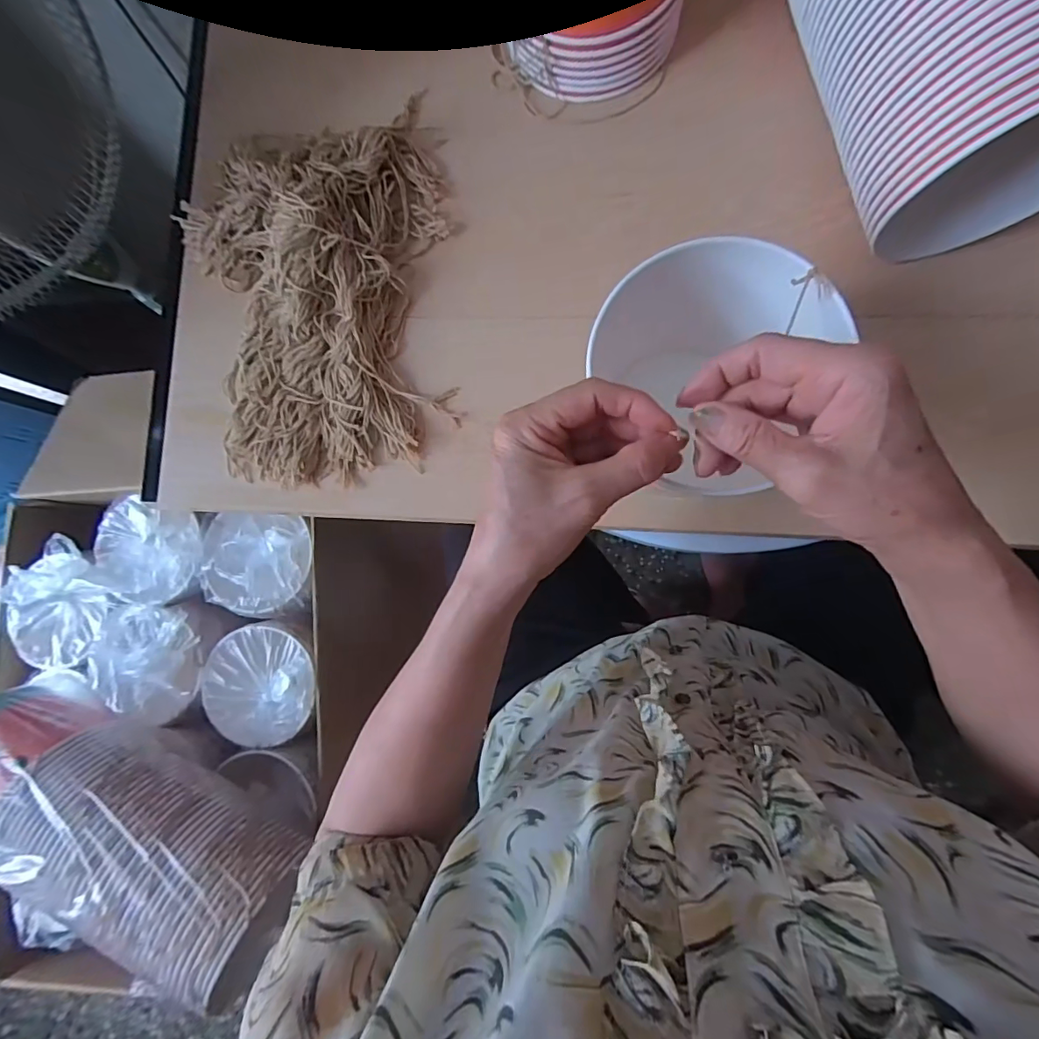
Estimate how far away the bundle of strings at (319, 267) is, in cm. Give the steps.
Edge pixels: (317, 133), (317, 484)
True size ≈ 33.5 cm
Size in pixels = 484 − 133 = 351 px
Focal length ≈ 490 px
Distance = focal length × true size ÷ size in pixels = 490 × 33.5 ÷ 351 = 46.8 cm
